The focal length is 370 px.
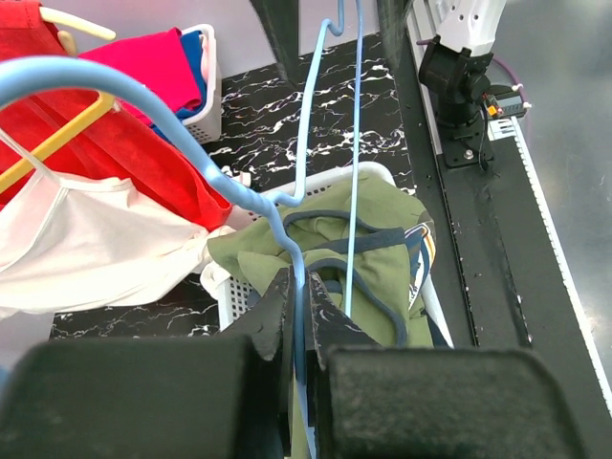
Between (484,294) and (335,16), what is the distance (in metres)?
0.617

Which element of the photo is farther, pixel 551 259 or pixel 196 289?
pixel 196 289

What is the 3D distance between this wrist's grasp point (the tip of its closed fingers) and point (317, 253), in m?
0.233

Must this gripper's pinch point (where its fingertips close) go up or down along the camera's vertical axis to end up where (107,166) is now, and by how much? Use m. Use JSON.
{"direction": "up", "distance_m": 0.092}

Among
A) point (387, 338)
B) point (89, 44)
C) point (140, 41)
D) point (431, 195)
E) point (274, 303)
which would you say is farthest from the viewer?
point (89, 44)

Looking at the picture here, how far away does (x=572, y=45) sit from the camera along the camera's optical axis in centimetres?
60.8

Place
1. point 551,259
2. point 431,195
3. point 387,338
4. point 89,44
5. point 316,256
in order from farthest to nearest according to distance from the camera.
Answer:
point 89,44 > point 431,195 > point 551,259 > point 316,256 > point 387,338

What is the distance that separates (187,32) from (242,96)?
164 millimetres

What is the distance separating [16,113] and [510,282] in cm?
59.0

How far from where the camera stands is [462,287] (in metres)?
0.515

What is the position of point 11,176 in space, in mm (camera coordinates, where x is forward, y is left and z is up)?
(343, 275, 53)

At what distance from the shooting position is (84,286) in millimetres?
490

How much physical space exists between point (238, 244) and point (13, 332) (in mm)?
483

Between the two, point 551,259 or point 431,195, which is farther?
point 431,195

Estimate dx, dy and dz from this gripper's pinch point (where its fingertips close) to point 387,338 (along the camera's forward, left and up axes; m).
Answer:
(0.193, -0.076, -0.077)

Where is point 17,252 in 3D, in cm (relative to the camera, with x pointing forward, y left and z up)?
(41.0, 32.2, -2.2)

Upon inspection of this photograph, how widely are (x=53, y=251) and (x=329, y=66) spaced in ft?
1.954

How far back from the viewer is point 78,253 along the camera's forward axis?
458 mm

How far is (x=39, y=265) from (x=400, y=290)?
41.4 cm

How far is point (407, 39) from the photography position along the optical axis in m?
0.727

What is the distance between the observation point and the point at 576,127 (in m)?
0.552

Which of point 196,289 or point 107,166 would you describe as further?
point 196,289

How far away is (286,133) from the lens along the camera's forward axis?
2.363 feet

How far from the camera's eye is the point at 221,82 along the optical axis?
840 mm

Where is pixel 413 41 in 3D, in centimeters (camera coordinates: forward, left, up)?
(71.4, -20.5, 36.9)

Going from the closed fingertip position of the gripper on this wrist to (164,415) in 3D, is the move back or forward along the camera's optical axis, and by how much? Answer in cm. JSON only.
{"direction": "back", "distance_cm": 11.4}

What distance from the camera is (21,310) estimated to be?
1.515 feet
